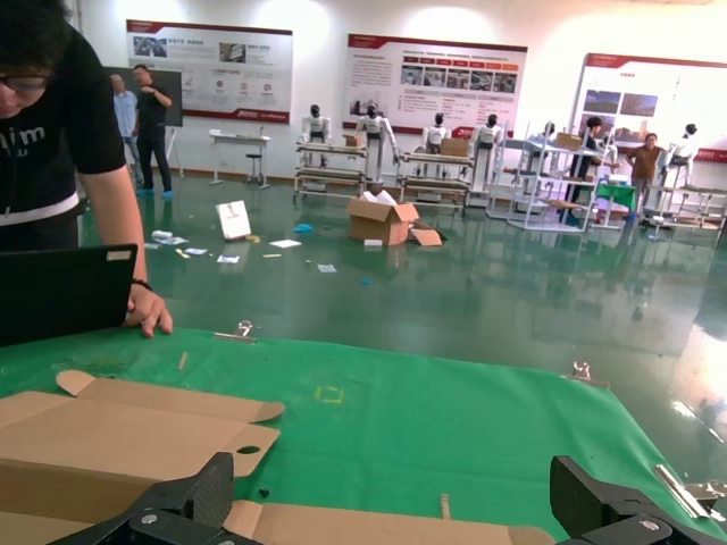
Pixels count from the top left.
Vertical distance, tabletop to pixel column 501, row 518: 0.000 m
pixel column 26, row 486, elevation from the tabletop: 0.029 m
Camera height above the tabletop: 0.362 m
